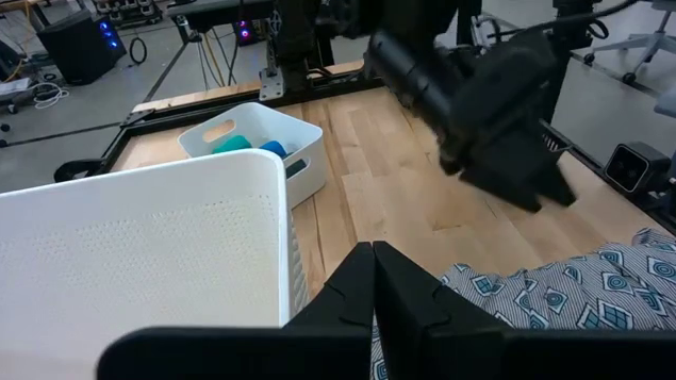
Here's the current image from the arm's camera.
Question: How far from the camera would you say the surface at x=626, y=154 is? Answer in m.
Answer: 0.390 m

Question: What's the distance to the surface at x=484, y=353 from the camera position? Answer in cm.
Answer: 4.1 cm

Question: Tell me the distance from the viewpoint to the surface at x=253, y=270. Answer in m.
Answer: 0.211 m

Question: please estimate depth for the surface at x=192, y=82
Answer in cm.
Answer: 348.4 cm

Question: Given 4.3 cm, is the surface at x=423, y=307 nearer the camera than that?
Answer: no

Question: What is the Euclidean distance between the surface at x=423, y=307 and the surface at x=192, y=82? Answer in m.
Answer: 3.890 m

